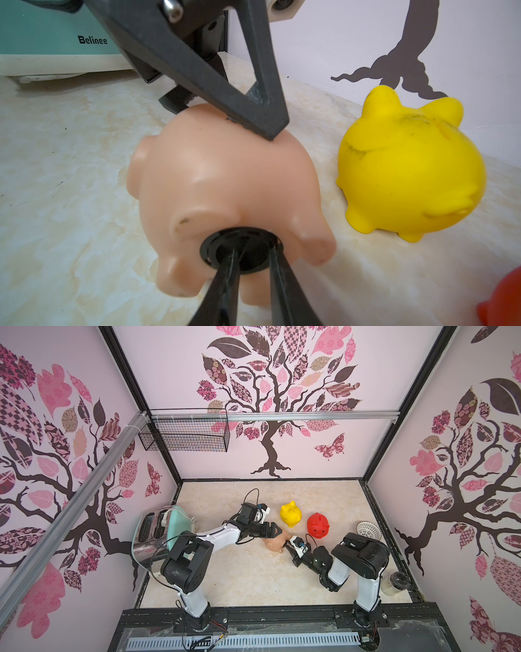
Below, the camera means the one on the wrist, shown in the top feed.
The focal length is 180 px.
The separation between the fingertips and the plug near (208, 248) measures 0.027 metres.
